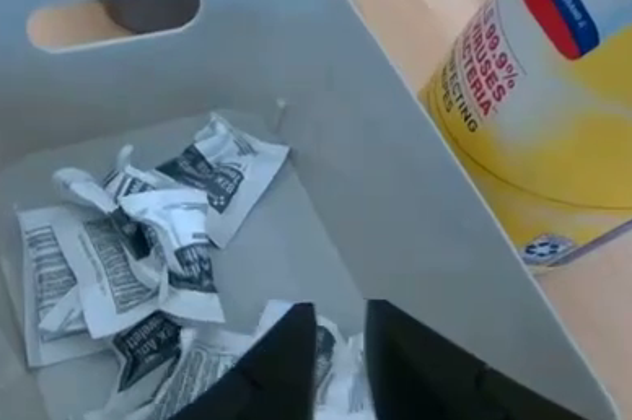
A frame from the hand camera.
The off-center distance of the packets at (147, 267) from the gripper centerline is 2.3 inches to the left.
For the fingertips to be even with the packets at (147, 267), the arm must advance 2.6 inches.
